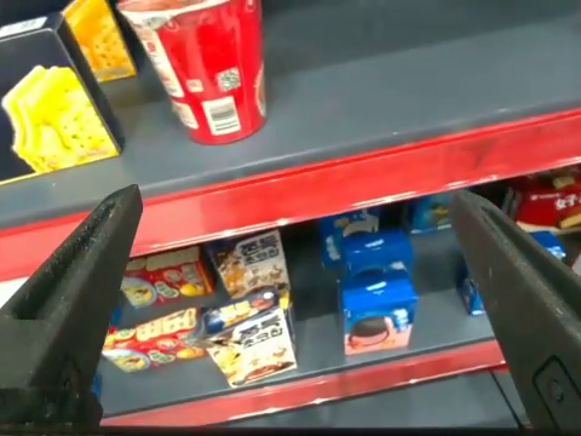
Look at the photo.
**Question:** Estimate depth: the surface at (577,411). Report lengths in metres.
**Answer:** I'd estimate 0.08 m.

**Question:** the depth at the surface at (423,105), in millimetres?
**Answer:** Maybe 323 mm.

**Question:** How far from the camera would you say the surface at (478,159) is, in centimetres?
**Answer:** Estimated at 31 cm.

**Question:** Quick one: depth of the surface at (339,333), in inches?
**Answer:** 25 in or so.

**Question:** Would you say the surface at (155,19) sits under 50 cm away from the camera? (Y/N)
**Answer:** Y

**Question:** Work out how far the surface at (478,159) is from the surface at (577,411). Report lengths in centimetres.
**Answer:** It's about 26 cm.

